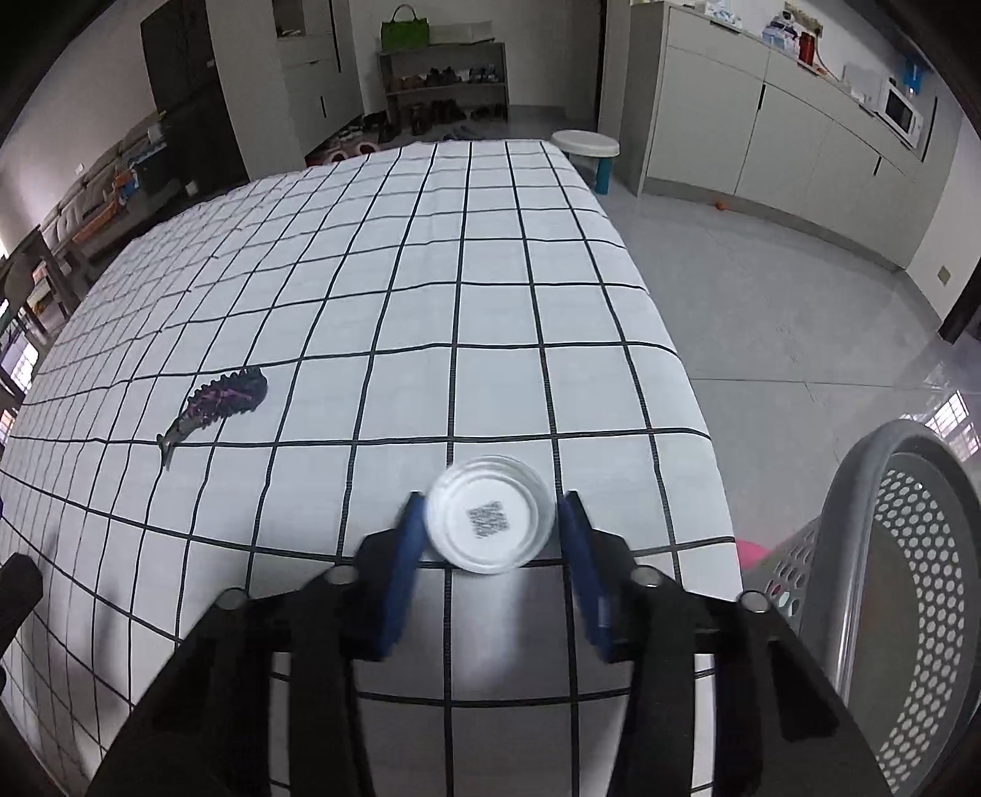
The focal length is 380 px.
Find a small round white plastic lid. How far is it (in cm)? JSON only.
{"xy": [488, 510], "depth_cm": 12.4}
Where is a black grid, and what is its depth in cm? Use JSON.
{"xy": [386, 286], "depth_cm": 19.4}
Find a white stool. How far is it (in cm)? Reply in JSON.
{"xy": [574, 142], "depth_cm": 103.6}
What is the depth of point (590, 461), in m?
0.13
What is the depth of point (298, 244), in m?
0.23
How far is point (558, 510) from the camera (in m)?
0.12
